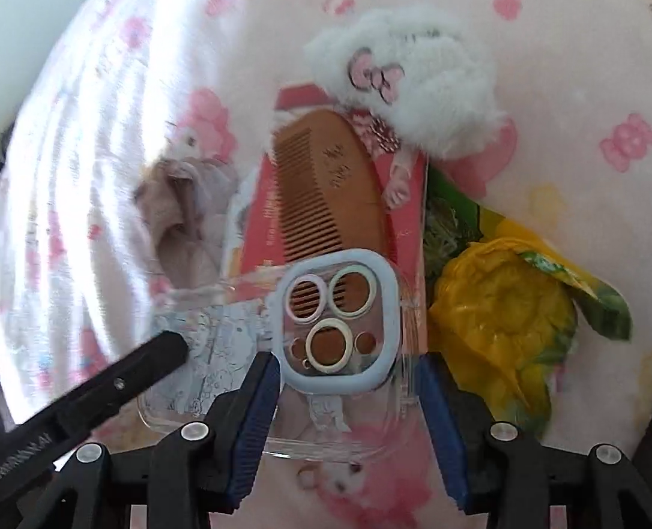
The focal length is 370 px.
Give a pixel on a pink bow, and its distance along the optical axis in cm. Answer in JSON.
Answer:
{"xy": [362, 70], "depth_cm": 14.5}

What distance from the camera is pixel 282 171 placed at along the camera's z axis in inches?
6.90

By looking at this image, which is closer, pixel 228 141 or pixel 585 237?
pixel 585 237

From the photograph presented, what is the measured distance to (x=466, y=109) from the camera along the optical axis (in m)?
0.124

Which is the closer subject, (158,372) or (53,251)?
(158,372)

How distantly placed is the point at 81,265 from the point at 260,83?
0.651 feet

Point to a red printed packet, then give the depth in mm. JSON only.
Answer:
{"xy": [262, 227], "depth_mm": 176}

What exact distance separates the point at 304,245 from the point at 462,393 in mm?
93

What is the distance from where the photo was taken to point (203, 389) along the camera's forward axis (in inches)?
5.89

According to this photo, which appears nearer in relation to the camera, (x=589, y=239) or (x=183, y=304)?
(x=589, y=239)

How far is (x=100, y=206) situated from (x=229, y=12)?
0.596 ft

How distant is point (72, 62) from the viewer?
35.7 cm

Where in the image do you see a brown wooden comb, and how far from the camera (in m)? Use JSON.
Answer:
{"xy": [322, 185], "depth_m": 0.160}

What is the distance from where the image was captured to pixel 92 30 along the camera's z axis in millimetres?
354

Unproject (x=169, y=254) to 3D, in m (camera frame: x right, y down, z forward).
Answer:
(-0.099, -0.007, 0.221)

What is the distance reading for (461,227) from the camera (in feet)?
0.462

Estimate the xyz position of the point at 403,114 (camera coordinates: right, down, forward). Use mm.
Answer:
(30, -60, 137)

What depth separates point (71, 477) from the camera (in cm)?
5.5

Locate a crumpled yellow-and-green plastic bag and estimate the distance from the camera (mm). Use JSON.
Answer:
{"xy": [508, 311], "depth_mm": 120}

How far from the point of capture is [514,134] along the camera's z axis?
146mm

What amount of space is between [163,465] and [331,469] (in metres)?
0.118
